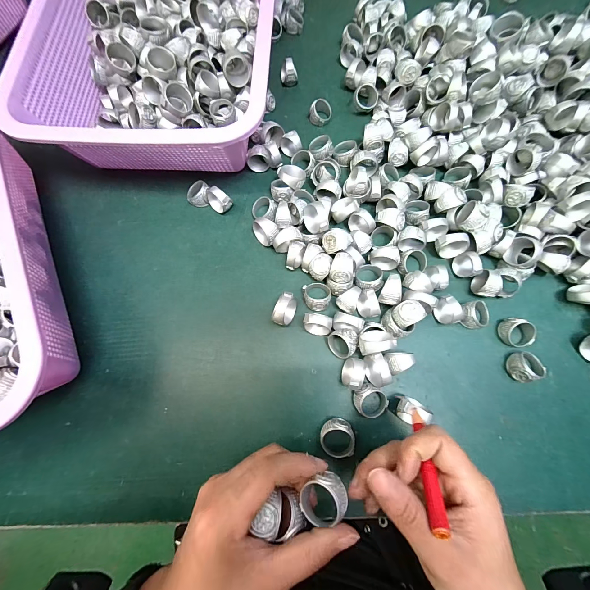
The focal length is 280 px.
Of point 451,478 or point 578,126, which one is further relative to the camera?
point 578,126

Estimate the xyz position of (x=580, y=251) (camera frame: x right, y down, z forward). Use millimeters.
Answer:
(249, -38, 243)

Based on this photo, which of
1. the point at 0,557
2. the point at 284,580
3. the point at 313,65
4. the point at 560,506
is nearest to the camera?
the point at 284,580

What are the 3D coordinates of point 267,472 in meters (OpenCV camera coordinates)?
(-0.015, 0.094, 0.148)

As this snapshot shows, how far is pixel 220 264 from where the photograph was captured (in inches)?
10.85

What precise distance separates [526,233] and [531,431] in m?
0.170

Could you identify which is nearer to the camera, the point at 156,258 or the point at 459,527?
the point at 459,527

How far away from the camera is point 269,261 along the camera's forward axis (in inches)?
10.74

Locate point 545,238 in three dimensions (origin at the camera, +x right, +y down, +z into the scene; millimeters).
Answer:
(222, -51, 247)

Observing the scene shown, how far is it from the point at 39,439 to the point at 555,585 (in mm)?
382

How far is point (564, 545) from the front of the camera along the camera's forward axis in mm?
795

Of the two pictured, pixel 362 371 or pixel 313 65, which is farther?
pixel 313 65

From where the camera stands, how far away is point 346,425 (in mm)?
221

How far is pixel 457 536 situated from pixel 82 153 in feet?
1.319

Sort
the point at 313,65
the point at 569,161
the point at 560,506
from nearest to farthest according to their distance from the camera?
1. the point at 560,506
2. the point at 569,161
3. the point at 313,65

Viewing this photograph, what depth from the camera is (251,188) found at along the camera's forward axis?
0.297 m

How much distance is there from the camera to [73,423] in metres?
0.239

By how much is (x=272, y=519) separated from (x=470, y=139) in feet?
1.158

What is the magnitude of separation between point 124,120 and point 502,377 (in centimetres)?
44.0

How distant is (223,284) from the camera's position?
269mm

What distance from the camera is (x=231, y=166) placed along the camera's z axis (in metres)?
0.282

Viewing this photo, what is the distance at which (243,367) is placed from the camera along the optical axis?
24.7cm

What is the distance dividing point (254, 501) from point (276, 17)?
484 mm
